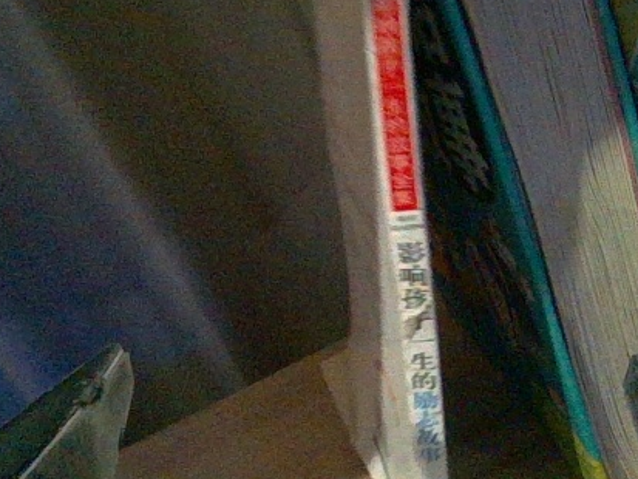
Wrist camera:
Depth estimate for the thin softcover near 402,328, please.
Around 0.140 m.

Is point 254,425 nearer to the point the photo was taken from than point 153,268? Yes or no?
Yes

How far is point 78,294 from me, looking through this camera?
That's 0.449 m.

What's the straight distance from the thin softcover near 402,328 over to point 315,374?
I'd say 0.246 m.

